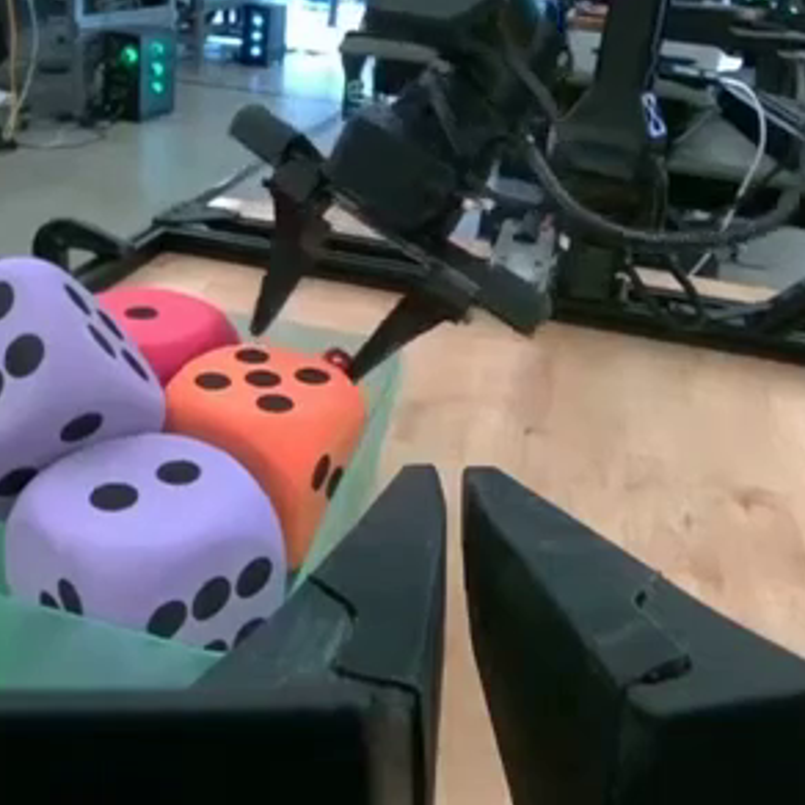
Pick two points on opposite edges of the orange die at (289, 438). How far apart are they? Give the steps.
Physical span ≈ 8.7 cm
Endpoints: (211, 353), (334, 487)
Span in pixels = √((334 - 211)² + (487 - 353)²) = 182 px
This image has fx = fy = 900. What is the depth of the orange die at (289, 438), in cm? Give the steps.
Distance = focal length × physical span / span in pixels = 900 × 8.7 / 182 = 43.0 cm
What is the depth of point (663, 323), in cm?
71.0
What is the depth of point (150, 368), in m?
0.40
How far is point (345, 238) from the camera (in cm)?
79.9
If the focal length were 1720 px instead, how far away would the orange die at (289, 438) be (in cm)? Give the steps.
Distance = focal length × physical span / span in pixels = 1720 × 8.7 / 182 = 82.2 cm
